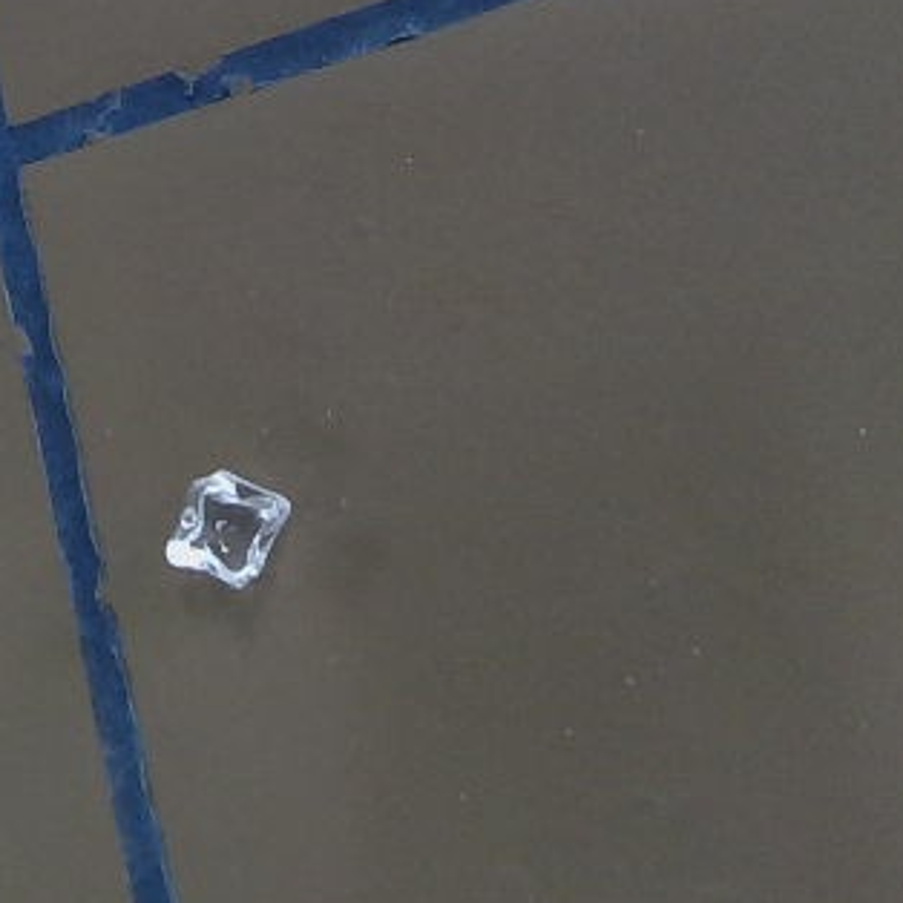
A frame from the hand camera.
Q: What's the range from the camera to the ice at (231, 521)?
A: Roughly 0.288 meters from the viewpoint.
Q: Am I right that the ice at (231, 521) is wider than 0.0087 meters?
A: Yes.
